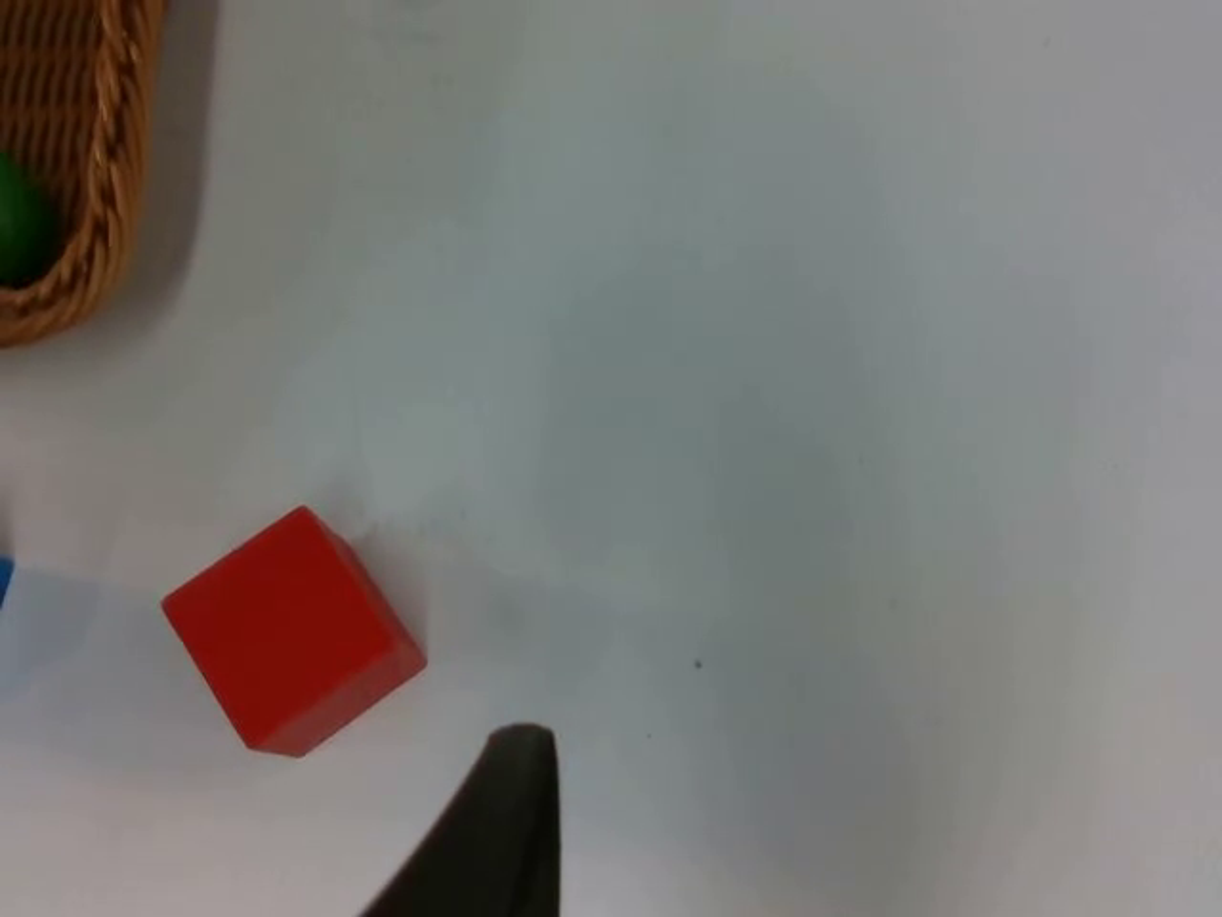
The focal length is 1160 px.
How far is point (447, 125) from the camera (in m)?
0.424
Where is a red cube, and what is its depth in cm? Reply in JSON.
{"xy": [293, 627], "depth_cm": 32.2}
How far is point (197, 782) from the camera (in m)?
0.360
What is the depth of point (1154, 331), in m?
0.394
